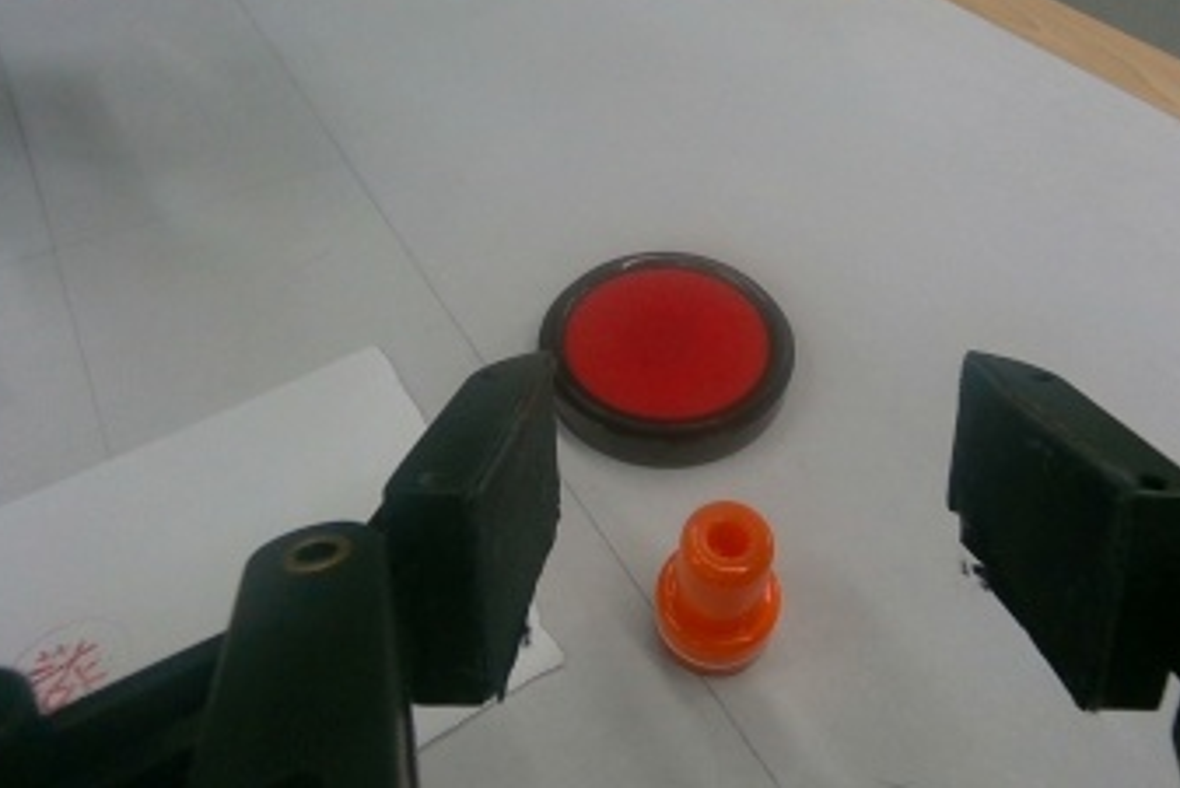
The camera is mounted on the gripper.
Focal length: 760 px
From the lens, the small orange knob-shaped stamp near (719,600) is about 5.7in away.
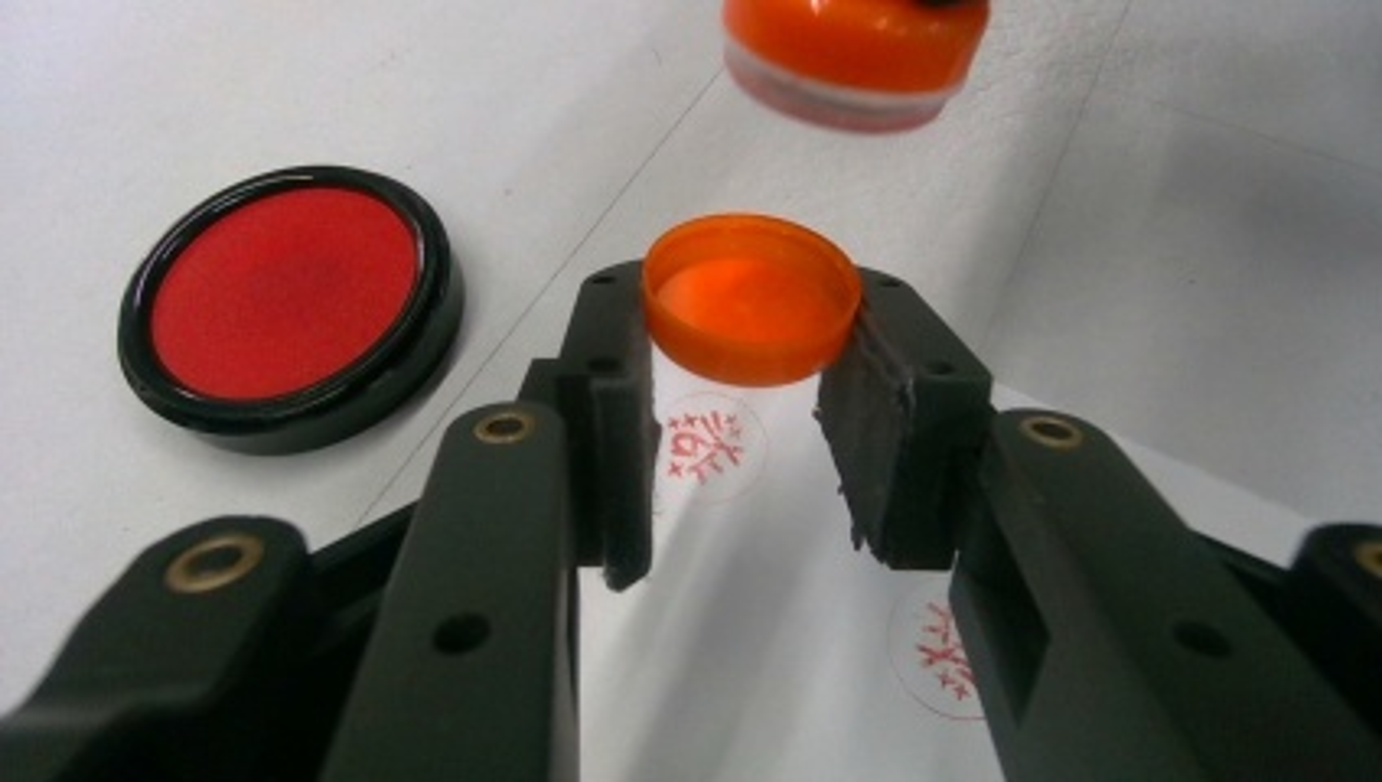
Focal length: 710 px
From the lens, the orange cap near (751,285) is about 3.4in away.
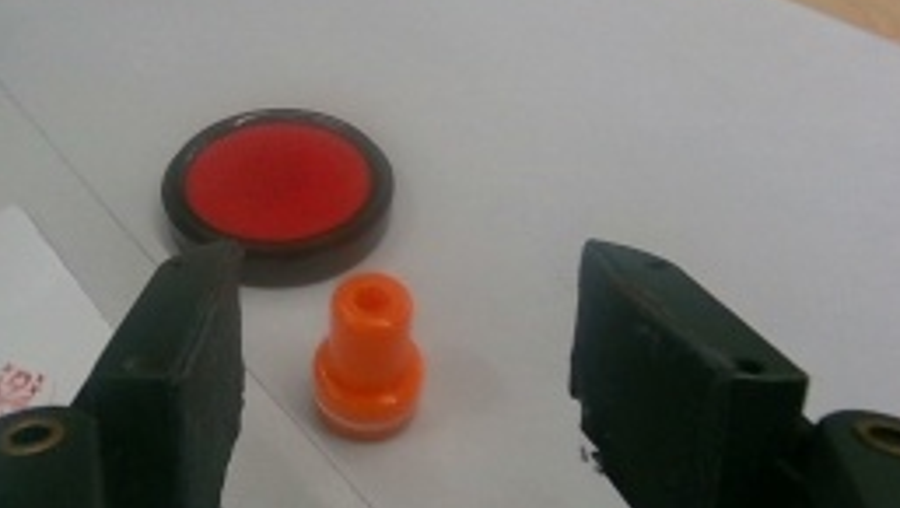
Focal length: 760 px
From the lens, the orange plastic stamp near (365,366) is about 6.6in away.
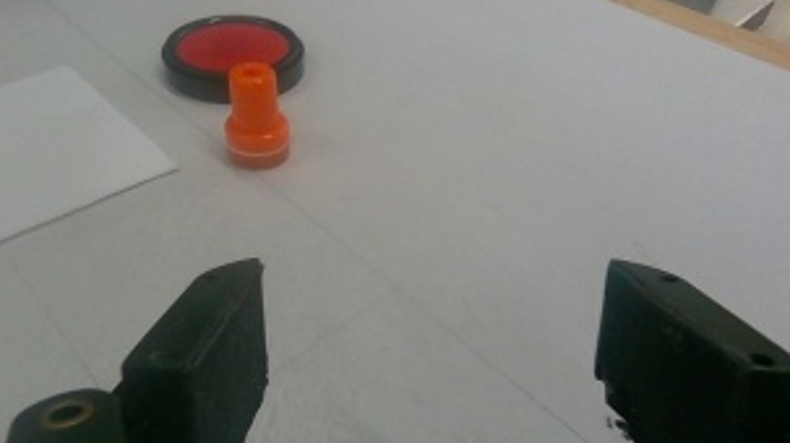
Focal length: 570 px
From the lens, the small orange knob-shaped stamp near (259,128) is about 8.8in away.
